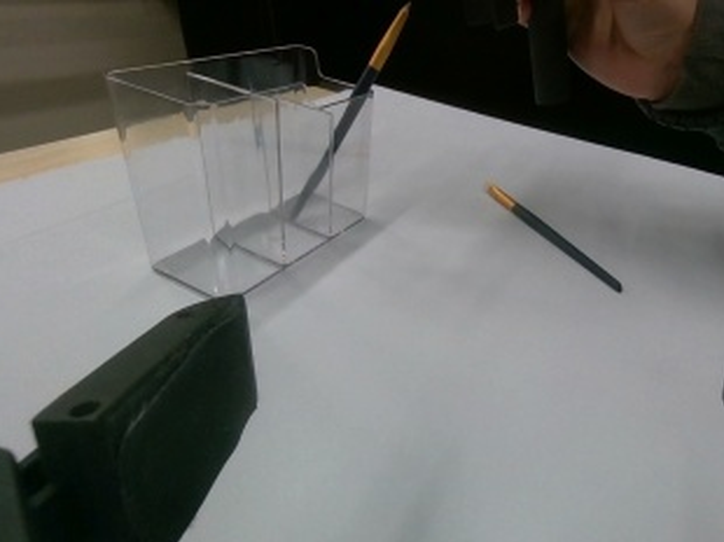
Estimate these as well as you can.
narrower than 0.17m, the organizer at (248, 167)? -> yes
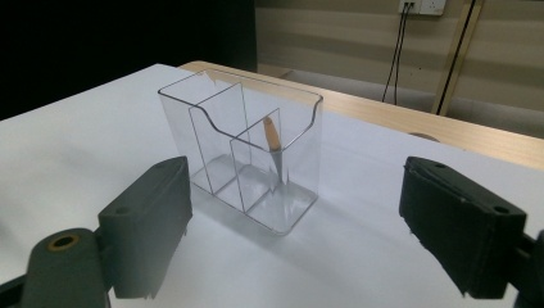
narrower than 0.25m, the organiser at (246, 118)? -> yes
